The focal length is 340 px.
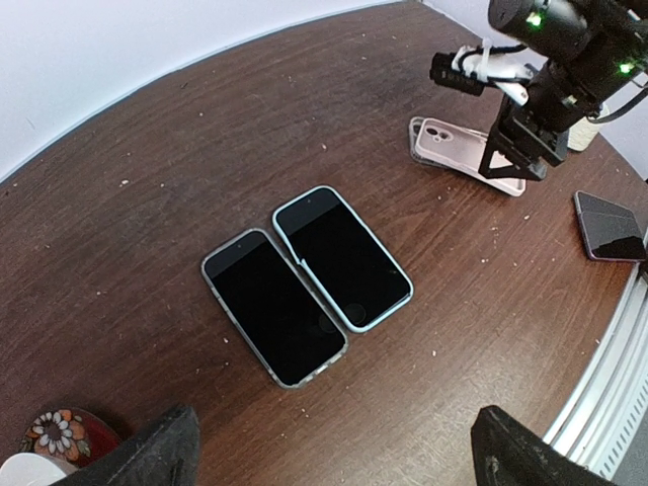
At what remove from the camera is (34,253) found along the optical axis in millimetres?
306

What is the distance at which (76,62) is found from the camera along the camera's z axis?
34.4cm

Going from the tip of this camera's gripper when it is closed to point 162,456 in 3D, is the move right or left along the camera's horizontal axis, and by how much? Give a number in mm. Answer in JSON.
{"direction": "left", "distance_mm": 46}

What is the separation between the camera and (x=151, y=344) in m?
0.28

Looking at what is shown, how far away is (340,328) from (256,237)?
0.395 feet

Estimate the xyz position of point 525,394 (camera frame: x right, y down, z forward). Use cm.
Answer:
(19.9, 14.6, 29.4)

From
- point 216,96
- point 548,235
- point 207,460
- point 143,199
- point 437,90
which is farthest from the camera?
point 437,90

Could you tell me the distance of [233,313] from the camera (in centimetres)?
29.7

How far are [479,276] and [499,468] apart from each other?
0.29 meters

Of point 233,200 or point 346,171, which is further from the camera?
point 346,171

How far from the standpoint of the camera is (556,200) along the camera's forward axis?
41.0 centimetres

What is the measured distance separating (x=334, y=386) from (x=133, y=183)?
0.32 metres

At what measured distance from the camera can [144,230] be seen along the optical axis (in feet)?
1.09

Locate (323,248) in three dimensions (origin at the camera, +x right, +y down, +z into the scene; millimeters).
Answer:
(-9, -5, 333)

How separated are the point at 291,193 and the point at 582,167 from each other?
0.48 meters

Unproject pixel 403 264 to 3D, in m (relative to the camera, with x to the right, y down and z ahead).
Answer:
(0.072, 0.012, 0.344)

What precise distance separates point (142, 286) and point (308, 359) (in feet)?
0.60

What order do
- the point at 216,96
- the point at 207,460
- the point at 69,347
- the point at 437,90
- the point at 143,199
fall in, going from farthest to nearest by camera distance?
the point at 437,90, the point at 216,96, the point at 143,199, the point at 69,347, the point at 207,460

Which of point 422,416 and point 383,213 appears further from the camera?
point 383,213

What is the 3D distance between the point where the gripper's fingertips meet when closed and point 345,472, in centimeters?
21.1

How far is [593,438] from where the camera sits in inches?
10.61

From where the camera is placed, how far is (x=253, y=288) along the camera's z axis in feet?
1.01

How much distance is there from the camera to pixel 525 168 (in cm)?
28.0

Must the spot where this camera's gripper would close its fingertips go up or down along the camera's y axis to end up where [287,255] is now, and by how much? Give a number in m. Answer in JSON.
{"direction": "up", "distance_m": 0.051}

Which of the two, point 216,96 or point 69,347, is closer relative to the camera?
point 69,347

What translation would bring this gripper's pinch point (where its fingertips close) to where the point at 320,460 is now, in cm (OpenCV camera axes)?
(-1.2, 12.5, 16.4)

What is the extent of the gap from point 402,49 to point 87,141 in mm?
539
